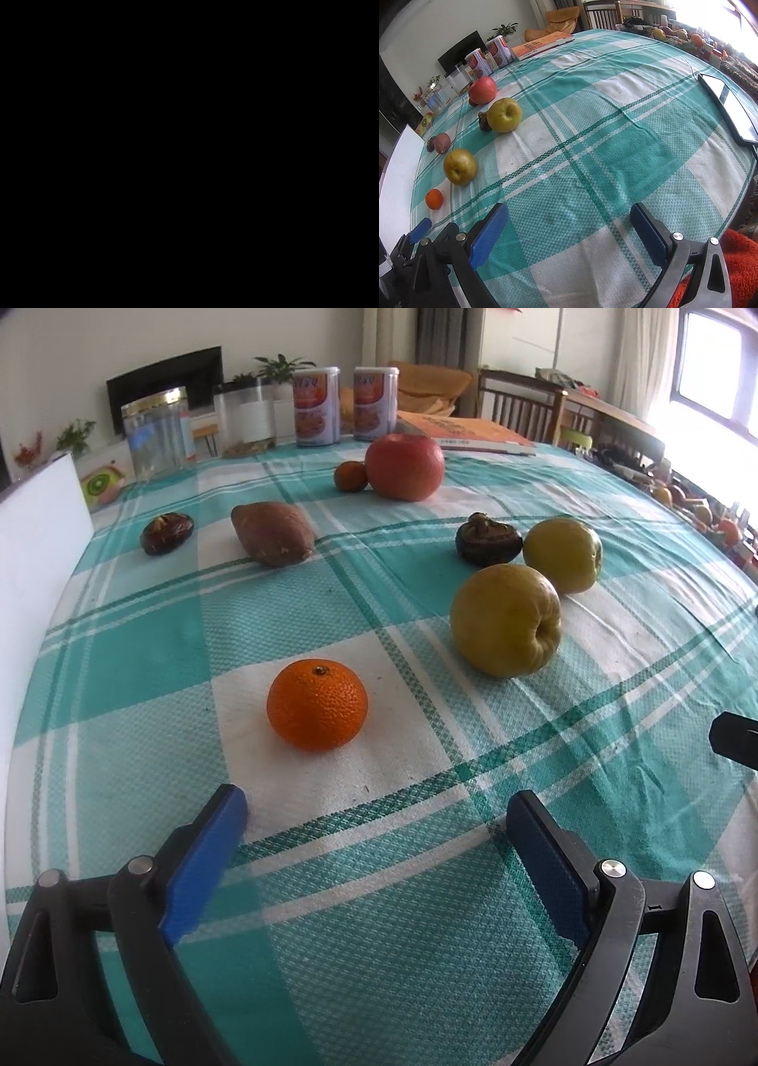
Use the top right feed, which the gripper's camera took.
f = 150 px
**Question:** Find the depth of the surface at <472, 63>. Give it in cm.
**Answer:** 37.3

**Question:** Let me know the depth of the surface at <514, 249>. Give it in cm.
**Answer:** 11.2

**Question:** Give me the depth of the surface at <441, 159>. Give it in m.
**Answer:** 0.231

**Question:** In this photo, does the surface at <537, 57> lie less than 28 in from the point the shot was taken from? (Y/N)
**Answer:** Y

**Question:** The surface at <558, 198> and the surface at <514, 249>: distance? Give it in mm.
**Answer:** 65

